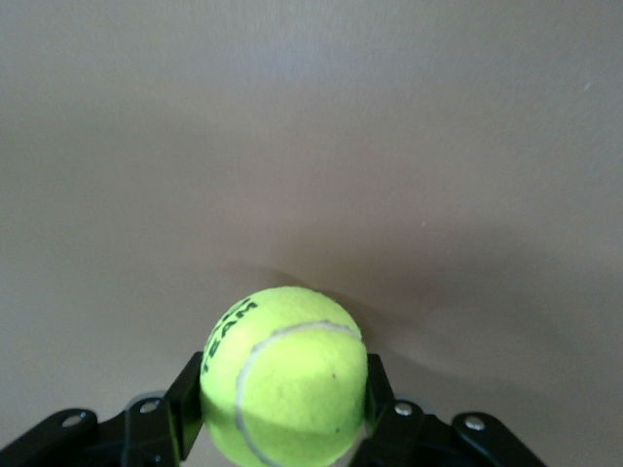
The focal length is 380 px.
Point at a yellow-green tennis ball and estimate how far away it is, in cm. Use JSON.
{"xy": [284, 369], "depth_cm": 11.8}
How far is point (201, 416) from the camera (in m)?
0.141
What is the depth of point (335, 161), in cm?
15.1
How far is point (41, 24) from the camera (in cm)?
15.9
